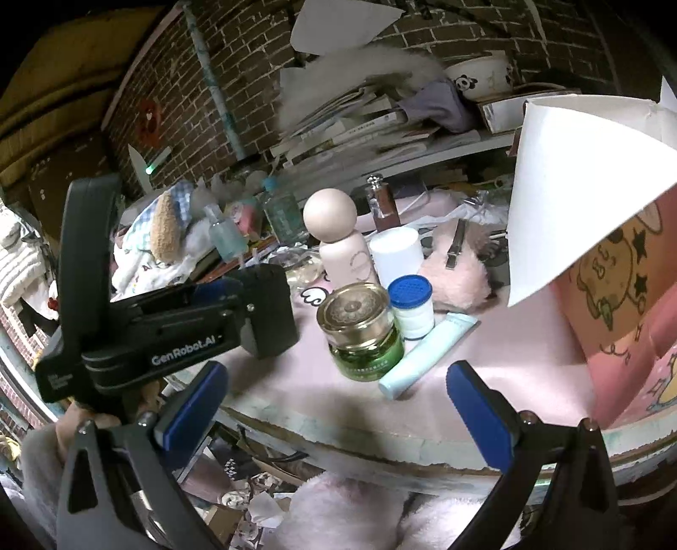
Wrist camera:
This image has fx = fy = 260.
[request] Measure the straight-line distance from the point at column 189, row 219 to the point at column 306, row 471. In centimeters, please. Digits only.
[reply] 68.9
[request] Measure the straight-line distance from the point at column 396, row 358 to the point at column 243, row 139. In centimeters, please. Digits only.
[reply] 89.3
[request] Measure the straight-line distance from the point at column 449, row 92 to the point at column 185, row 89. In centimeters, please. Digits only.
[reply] 100.0
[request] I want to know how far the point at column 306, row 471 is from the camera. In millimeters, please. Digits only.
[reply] 592
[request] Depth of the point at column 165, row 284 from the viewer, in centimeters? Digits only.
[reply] 32.9
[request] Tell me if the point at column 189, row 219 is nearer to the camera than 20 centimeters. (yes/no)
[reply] No
